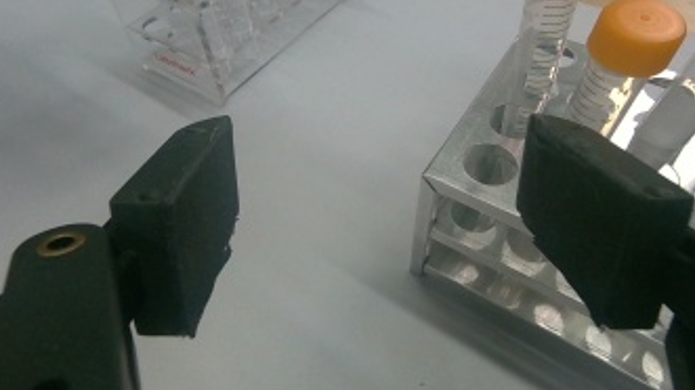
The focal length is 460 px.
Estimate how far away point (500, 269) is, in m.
0.17
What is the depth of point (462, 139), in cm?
16.5
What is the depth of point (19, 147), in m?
0.27
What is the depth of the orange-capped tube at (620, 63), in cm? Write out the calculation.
Real size: about 1.7 cm
Edge pixels: (588, 47), (648, 77)
Apparent size = sqrt((648 - 588)^2 + (77 - 47)^2) = 67 px
Distance = focal length * real size / apparent size = 460 * 1.7 / 67 = 11.7 cm
